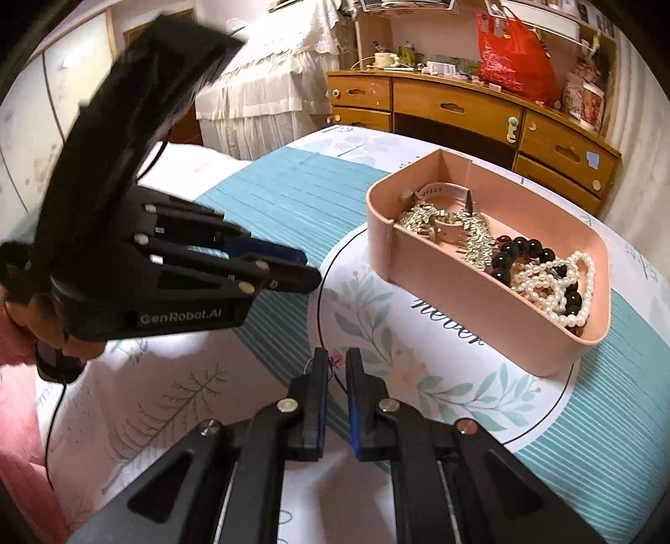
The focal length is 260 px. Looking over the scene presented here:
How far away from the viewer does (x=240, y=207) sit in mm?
254

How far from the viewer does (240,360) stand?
0.14 metres

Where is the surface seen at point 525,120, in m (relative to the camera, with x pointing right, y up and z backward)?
(0.572, 0.507, -0.483)

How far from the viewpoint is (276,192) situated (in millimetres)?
264

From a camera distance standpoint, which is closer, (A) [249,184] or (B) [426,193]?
(B) [426,193]

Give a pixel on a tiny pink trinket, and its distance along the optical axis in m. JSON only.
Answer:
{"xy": [336, 359], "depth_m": 0.141}

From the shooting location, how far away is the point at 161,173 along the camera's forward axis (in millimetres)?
778

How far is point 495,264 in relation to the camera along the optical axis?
0.15 m

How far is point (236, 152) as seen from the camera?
1545 mm

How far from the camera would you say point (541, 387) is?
0.11 metres

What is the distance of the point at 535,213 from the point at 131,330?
0.27 metres

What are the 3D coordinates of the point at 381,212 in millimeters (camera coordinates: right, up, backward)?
(32, 53, -172)

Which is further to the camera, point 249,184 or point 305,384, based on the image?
point 249,184

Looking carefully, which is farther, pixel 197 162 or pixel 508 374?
pixel 197 162

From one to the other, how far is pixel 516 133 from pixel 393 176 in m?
0.75

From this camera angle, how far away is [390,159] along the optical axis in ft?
0.95

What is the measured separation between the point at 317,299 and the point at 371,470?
109 mm

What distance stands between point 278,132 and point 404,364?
4.611ft
